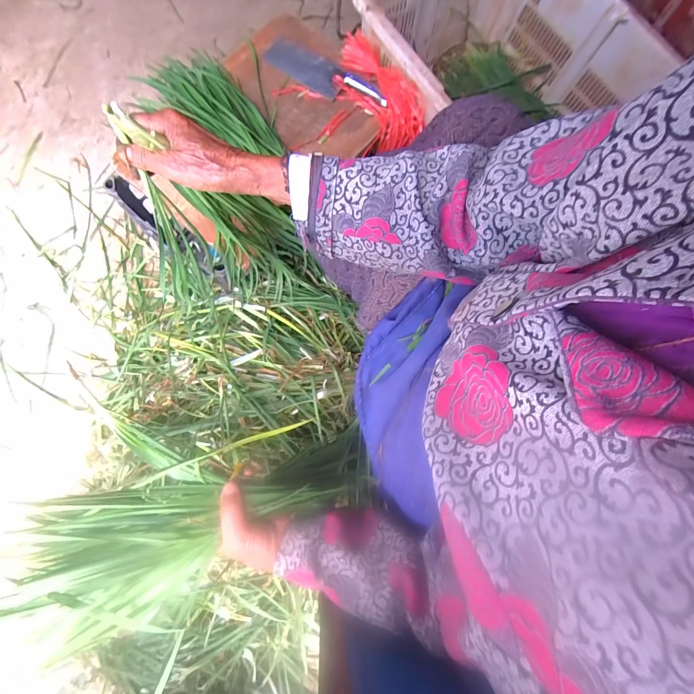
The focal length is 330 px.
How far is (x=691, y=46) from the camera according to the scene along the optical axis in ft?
3.359

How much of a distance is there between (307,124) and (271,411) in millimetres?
582

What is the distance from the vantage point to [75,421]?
79.6 centimetres

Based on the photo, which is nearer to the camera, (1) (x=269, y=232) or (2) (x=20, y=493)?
(1) (x=269, y=232)

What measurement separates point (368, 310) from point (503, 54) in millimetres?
963

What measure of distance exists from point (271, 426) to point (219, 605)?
0.271 m

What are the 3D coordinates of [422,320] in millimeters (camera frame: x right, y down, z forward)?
(90, -31, 399)

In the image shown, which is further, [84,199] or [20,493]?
[84,199]

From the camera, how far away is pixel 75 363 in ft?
2.754

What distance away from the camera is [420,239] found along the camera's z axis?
1.120 ft

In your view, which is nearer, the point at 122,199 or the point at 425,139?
the point at 425,139

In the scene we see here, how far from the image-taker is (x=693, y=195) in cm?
16.0

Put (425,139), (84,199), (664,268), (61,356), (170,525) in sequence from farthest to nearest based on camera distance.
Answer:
(84,199)
(61,356)
(425,139)
(170,525)
(664,268)

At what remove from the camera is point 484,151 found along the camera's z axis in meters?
0.347

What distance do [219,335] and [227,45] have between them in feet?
3.567

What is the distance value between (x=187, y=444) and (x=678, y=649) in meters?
0.629

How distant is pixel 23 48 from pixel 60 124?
0.364 meters

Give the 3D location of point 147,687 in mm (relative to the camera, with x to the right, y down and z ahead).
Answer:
(-352, 602, 590)

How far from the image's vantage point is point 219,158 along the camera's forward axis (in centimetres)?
33.9

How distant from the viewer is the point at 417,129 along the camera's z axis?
0.702 metres

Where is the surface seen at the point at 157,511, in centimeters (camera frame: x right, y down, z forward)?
(-19.5, 17.0, 34.5)

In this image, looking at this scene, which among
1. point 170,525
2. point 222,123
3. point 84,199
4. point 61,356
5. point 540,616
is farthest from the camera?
point 84,199

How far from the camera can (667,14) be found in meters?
1.042
